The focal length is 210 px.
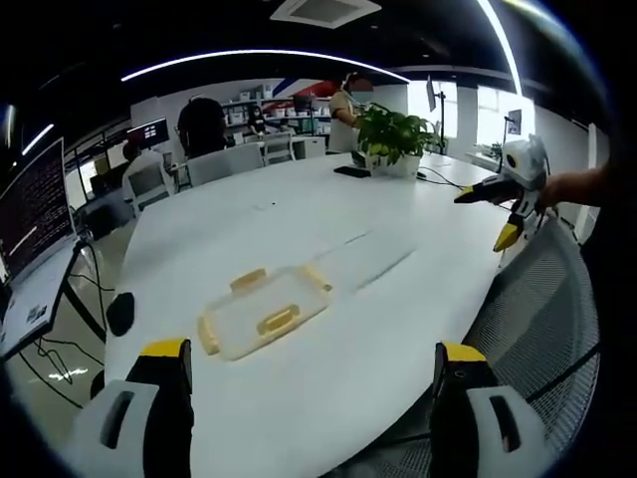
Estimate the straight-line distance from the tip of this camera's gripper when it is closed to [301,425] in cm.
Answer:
13.3

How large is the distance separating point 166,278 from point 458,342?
0.521 metres

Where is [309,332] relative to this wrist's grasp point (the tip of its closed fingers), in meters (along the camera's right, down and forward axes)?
(-0.006, 0.060, 0.131)

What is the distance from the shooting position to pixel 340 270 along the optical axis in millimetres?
356

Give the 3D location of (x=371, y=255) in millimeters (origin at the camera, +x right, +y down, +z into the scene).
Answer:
(105, 17, 385)

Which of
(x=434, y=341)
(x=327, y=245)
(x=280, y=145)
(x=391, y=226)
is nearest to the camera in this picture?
(x=434, y=341)

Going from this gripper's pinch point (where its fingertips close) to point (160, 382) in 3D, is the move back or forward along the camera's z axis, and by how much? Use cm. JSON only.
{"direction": "back", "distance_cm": 7.2}

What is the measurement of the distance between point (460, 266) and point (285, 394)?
1.210 ft

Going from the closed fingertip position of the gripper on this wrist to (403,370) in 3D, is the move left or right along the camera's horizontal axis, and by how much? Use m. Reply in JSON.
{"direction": "right", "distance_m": 0.104}

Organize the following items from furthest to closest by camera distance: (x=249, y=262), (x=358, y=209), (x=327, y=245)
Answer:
1. (x=358, y=209)
2. (x=327, y=245)
3. (x=249, y=262)

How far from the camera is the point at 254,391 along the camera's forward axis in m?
0.186

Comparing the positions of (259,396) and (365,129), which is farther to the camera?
(365,129)

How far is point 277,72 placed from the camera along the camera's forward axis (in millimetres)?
4446

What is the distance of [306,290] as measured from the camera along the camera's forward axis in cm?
31.9

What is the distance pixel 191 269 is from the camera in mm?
373

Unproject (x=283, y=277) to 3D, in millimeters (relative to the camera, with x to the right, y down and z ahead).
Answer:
(-54, 51, 345)

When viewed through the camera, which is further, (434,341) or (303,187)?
(303,187)

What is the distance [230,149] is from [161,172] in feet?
4.269

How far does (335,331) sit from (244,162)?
1.142 m

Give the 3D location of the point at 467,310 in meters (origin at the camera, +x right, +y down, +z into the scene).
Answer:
(0.235, 0.099, 0.253)

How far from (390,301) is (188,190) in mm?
1058

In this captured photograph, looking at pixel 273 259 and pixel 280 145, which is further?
pixel 280 145

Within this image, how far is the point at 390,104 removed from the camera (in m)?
5.081

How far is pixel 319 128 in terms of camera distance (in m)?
4.513

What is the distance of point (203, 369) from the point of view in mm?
202

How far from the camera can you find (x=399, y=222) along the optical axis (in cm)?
49.1

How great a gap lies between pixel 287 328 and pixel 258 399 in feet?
0.328
